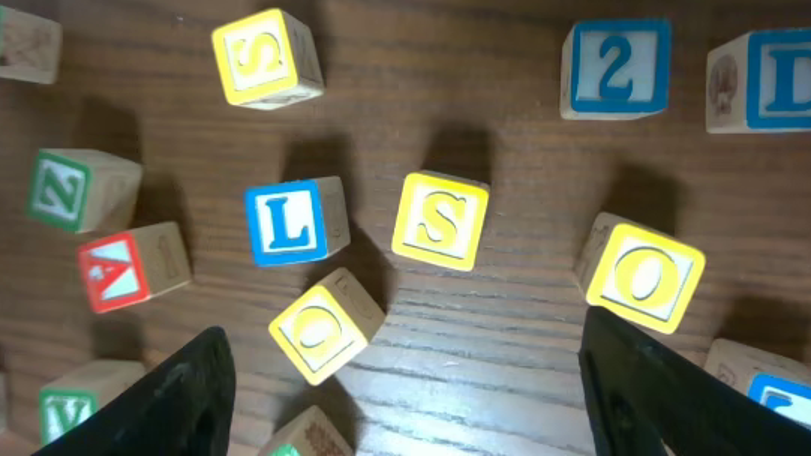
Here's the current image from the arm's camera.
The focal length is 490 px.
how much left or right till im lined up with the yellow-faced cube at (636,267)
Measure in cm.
7.9 cm to the right.
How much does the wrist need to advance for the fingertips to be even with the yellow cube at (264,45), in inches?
4.5 in.
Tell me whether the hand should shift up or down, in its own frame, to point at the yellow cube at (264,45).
Up.
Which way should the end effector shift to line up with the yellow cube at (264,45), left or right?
Left.
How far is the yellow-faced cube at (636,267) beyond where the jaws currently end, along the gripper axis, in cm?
6.1 cm.
